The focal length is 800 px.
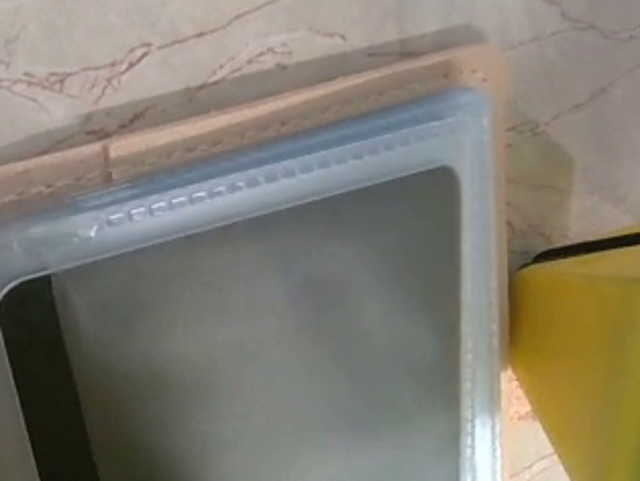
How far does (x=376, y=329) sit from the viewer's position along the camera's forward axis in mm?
110

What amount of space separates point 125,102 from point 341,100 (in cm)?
2.9

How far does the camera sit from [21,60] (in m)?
0.075

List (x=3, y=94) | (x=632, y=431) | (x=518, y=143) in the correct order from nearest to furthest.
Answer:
(x=3, y=94) < (x=632, y=431) < (x=518, y=143)

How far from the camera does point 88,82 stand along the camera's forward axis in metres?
0.079

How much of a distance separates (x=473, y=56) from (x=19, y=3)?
6.3cm

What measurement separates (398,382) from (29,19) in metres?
0.069

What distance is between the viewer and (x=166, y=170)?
0.283ft

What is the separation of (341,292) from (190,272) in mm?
23

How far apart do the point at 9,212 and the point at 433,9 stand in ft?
0.198

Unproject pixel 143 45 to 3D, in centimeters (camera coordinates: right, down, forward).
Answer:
(-1.8, -2.0, 8.3)

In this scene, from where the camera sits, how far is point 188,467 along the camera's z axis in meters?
0.095

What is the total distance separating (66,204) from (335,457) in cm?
5.4

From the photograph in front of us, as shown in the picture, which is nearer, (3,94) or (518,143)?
(3,94)

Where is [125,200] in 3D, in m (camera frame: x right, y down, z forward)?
(-0.020, -0.004, 0.083)

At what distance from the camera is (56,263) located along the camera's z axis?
0.259 feet

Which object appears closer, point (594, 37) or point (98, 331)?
point (98, 331)

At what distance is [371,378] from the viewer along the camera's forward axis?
0.112 metres

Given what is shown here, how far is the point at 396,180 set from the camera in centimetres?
10.7

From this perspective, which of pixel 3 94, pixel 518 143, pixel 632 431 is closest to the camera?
pixel 3 94

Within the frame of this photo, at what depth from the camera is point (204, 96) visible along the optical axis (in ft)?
0.290

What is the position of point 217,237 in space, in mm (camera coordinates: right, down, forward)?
(-12, 0, 91)

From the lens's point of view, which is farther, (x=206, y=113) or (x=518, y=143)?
(x=518, y=143)
